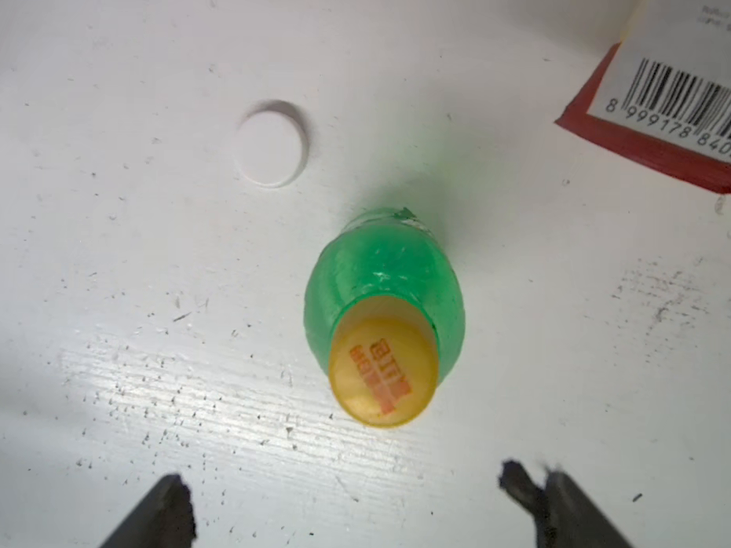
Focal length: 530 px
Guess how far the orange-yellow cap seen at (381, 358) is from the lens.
About 13.7 cm from the camera.
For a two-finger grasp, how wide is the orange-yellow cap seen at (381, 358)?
Just about 2.8 cm.
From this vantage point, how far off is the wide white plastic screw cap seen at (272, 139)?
Roughly 28.9 cm from the viewpoint.
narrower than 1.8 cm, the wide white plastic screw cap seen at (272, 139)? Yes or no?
No
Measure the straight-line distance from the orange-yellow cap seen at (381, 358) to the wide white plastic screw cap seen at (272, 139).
17.6 cm or so.
